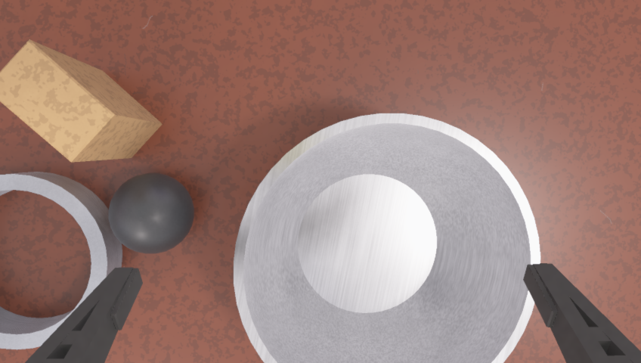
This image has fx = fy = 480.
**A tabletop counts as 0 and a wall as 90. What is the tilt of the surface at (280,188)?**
68°

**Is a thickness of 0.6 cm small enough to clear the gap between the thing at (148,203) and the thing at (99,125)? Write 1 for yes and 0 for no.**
1

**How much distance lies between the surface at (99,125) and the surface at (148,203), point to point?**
5.3 cm

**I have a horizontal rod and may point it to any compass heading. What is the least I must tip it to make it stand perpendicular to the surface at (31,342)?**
90°

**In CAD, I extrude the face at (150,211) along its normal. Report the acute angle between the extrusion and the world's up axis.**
16°

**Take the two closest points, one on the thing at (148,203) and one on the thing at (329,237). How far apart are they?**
3.3 cm

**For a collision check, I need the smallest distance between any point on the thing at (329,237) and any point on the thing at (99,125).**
6.5 cm

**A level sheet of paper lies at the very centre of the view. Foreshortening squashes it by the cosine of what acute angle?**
6°

